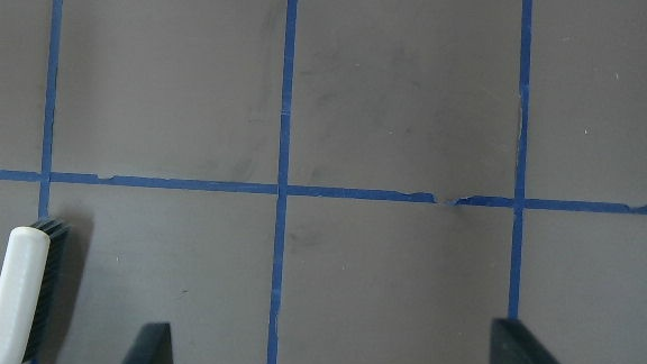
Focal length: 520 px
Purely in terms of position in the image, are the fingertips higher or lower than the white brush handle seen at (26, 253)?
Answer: In the image, the fingertips appear lower than the white brush handle seen at (26, 253).
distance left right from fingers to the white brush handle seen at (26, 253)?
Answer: Maybe 25.4 cm to the left.
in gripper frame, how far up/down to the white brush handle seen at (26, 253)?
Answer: Move the gripper 7.1 cm down.
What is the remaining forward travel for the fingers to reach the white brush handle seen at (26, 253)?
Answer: Something like 31.0 cm.
